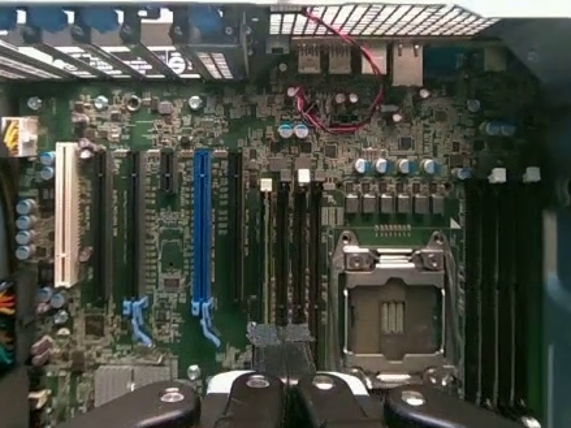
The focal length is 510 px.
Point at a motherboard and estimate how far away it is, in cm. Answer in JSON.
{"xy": [199, 217], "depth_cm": 30.7}
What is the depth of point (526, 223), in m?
0.31
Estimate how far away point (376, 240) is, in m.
0.31
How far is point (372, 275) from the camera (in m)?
0.30
